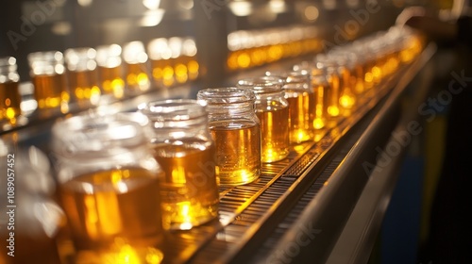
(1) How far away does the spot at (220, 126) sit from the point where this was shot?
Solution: about 76.2 centimeters
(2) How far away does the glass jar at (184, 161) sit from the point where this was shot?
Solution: about 65.5 centimeters
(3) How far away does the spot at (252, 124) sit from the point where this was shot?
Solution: about 76.2 centimeters
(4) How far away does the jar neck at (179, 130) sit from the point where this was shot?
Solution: about 66.9 centimeters
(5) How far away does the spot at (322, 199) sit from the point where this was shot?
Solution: about 72.3 centimeters
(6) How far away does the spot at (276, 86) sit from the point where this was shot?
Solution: about 82.8 centimeters
